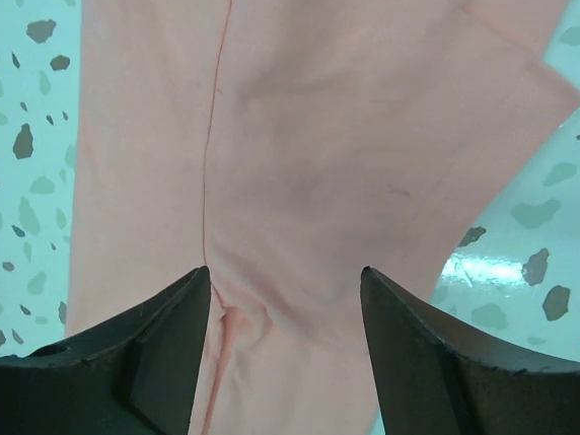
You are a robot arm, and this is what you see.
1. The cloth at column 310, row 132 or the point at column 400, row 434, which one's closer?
point at column 400, row 434
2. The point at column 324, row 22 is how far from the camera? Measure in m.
0.200
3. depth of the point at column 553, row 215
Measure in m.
0.200
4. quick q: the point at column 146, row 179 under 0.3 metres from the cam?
yes
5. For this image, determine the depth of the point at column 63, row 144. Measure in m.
0.249
